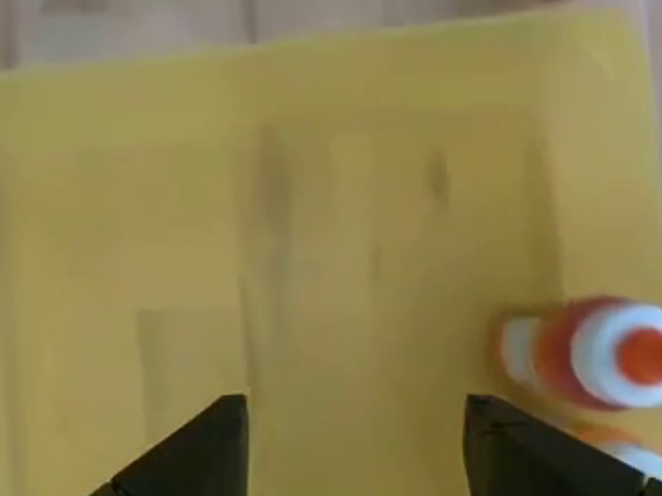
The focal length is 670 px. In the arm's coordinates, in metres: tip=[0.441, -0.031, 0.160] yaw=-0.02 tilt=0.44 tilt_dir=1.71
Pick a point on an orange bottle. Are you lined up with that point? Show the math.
Orange bottle: at (603, 352)
Where the gripper would land: (359, 392)
Gap right in the picture: about 0.064 m
Gap up in the picture: about 0.014 m
Picture right, in the arm's axes = (cos(yaw), sin(yaw)) = (cos(-0.02), sin(-0.02)) = (1.000, -0.020)
Picture up, in the arm's axes = (-sin(yaw), cos(yaw)) = (0.020, 1.000)
Move = gap right * picture right + gap up * picture up = 0.064 * (1.000, -0.020) + 0.014 * (0.020, 1.000) = (0.064, 0.013) m
Target = tip + move = (0.441, -0.031) + (0.064, 0.013) = (0.505, -0.018) m
Length of the move = sqrt(0.064^2 + 0.013^2) = 0.065 m
Lined up (within 0.02 m)? 0.065 >= 0.02, so no
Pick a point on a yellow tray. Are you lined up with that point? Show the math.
Yellow tray: at (167, 278)
Where the gripper would land: (359, 392)
Gap right in the picture: about -0.079 m
Gap up in the picture: about 0.046 m
Picture right, in the arm's axes = (cos(yaw), sin(yaw)) = (cos(-0.02), sin(-0.02)) = (1.000, -0.020)
Picture up, in the arm's axes = (-sin(yaw), cos(yaw)) = (0.020, 1.000)
Move = gap right * picture right + gap up * picture up = -0.079 * (1.000, -0.020) + 0.046 * (0.020, 1.000) = (-0.078, 0.048) m
Target = tip + move = (0.441, -0.031) + (-0.078, 0.048) = (0.363, 0.017) m
Length of the move = sqrt((-0.078)^2 + 0.048^2) = 0.092 m
Lined up (within 0.02 m)? 0.092 >= 0.02, so no
